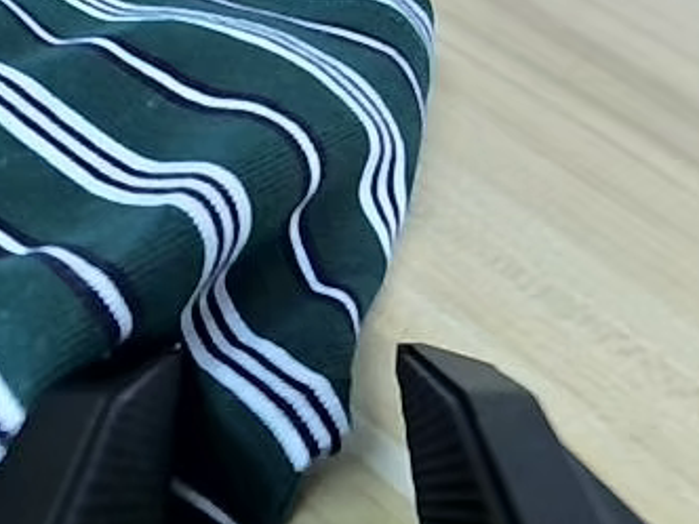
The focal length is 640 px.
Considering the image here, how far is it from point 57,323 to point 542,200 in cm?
11.1

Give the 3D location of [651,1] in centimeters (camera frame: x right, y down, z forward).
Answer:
(9.5, -8.2, 21.7)

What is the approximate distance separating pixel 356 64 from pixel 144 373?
3.38 inches

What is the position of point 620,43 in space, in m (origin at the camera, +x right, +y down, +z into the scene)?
(0.078, -0.063, 0.198)

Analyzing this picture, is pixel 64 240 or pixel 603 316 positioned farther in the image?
pixel 603 316

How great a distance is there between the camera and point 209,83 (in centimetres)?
11.8

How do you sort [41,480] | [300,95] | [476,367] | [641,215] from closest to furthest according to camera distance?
1. [41,480]
2. [476,367]
3. [300,95]
4. [641,215]

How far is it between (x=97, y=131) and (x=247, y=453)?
61 millimetres

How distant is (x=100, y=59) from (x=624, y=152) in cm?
12.6

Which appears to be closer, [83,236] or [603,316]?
[83,236]

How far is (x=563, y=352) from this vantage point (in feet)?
0.415

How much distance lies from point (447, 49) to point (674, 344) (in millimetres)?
94

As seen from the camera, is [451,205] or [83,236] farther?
[451,205]

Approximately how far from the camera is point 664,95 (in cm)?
18.7

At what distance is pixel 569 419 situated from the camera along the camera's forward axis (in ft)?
0.386

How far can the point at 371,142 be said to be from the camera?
0.124 m

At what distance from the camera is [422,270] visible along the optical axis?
0.425 ft

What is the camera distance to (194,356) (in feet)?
0.306

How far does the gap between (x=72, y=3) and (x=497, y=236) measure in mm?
106

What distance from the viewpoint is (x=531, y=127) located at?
166mm

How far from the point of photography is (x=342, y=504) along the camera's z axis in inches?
3.83

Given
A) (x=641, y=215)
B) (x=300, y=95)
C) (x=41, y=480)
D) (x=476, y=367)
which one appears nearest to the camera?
(x=41, y=480)

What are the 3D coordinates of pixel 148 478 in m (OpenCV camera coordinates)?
(-0.025, 0.027, 0.077)
